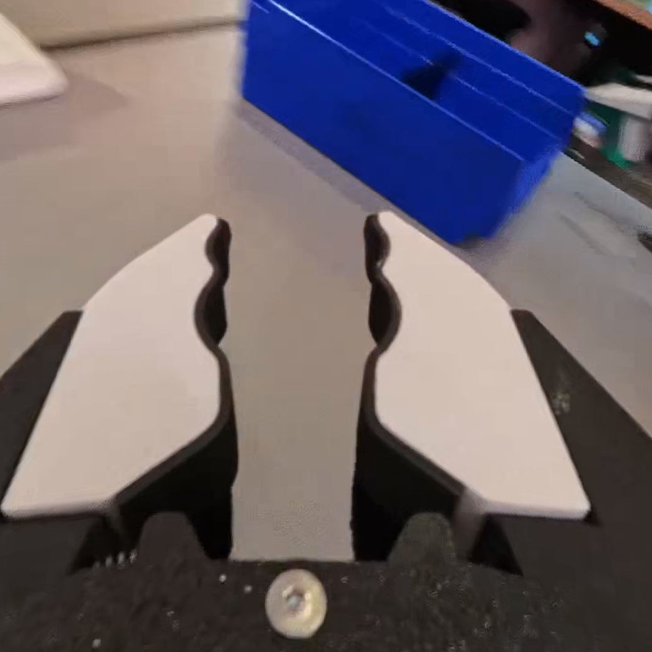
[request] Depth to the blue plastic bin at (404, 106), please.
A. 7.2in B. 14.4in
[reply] B.
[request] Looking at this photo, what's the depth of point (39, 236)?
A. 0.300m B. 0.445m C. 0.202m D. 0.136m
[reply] A.
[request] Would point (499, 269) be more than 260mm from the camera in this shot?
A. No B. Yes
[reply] B.
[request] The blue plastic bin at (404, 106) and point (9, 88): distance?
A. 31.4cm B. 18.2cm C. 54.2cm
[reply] A.
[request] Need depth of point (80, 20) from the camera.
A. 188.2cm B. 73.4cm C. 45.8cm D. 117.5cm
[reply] C.
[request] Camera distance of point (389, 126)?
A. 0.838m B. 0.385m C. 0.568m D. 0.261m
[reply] B.
